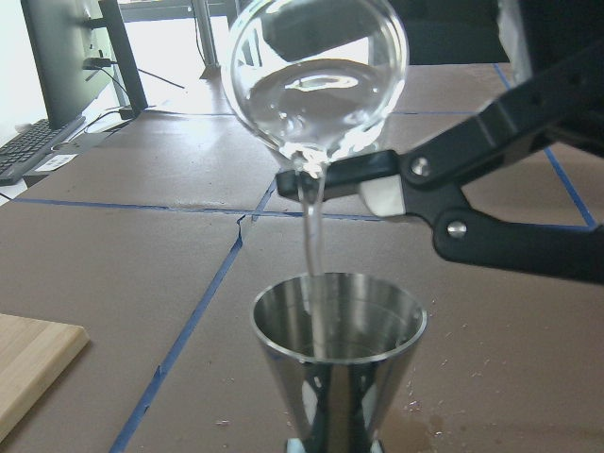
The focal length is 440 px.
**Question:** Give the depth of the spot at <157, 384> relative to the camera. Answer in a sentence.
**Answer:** I'd estimate 35.8cm.

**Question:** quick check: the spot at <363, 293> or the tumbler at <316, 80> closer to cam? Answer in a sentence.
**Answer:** The tumbler at <316, 80> is closest.

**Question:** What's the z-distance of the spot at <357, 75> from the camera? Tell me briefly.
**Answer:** Close to 13.0cm.

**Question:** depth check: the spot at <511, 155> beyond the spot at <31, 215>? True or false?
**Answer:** False

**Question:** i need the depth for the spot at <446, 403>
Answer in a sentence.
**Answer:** The camera is 32.3cm from the spot at <446, 403>.

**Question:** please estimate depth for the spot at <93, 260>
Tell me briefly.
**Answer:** 51.5cm from the camera.

